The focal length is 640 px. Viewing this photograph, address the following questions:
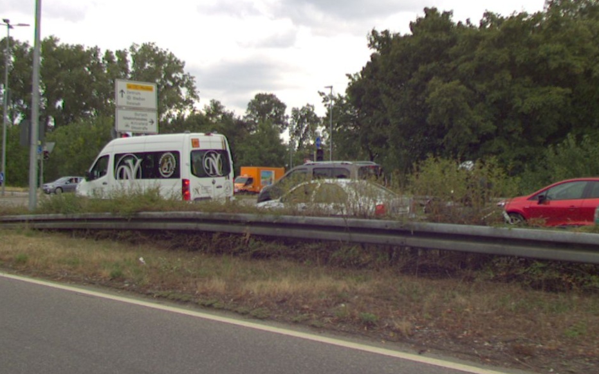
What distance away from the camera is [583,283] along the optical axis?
6.53 m

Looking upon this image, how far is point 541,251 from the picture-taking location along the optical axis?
22.2ft

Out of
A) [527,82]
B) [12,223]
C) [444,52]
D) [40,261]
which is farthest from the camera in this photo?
[444,52]

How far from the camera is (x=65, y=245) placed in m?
12.9

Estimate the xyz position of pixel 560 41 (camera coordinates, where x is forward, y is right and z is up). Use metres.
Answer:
(32.06, 13.11, 7.10)

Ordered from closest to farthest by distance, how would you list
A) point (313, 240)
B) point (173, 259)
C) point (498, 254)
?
point (498, 254) → point (313, 240) → point (173, 259)

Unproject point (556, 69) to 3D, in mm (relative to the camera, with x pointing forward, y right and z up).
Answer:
(29797, 11982, 5331)

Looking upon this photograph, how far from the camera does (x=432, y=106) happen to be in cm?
3721

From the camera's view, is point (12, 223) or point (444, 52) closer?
point (12, 223)

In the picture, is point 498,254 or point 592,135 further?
point 592,135

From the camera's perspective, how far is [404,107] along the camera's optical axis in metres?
37.8

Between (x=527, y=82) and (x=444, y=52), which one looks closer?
(x=527, y=82)

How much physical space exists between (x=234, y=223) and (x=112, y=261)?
82.7 inches

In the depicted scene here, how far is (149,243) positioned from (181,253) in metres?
1.00

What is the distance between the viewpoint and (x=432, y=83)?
4116cm

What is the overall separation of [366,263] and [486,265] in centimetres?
148

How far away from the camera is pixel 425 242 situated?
25.2 feet

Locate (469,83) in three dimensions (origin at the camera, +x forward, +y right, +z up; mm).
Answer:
(33713, 8964, 5338)

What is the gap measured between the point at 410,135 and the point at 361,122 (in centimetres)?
1041

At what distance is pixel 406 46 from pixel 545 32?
32.4 ft

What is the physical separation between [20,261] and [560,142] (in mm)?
31762

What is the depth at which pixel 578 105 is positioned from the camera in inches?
1461

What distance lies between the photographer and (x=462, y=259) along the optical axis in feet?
24.7
